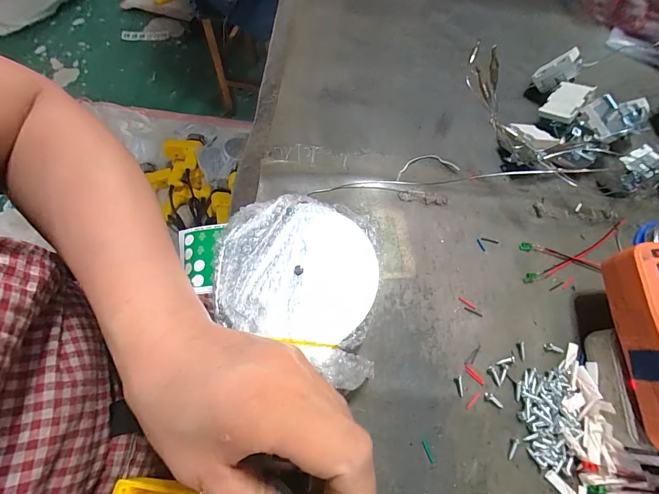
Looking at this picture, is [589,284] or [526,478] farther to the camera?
[589,284]

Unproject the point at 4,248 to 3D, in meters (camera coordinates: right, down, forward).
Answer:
(-0.165, 0.001, 0.166)

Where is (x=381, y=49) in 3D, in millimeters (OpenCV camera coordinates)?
(58, -221, 368)

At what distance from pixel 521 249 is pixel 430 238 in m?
0.079

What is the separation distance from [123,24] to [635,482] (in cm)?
199.7

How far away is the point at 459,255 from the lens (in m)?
0.280

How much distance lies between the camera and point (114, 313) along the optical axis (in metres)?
0.160

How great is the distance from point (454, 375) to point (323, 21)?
39.6 centimetres

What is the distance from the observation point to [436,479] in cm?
21.6

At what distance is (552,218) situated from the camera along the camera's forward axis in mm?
295

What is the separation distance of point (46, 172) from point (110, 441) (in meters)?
0.197

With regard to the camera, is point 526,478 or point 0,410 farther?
point 526,478

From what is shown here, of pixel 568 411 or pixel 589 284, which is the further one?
pixel 589 284

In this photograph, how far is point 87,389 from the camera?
221 millimetres

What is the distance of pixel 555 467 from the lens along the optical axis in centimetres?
21.9

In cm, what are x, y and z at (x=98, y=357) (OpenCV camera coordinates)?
(-17.4, 8.3, 24.6)

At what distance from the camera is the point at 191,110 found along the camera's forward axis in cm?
129.4

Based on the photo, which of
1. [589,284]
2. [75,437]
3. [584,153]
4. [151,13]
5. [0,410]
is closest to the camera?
[0,410]

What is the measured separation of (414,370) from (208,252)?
19.1 centimetres

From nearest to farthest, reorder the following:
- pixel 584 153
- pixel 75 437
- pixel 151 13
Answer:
1. pixel 75 437
2. pixel 584 153
3. pixel 151 13

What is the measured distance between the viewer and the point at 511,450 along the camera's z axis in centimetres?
22.3

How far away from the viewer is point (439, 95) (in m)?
0.350

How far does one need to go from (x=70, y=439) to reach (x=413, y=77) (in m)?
0.421
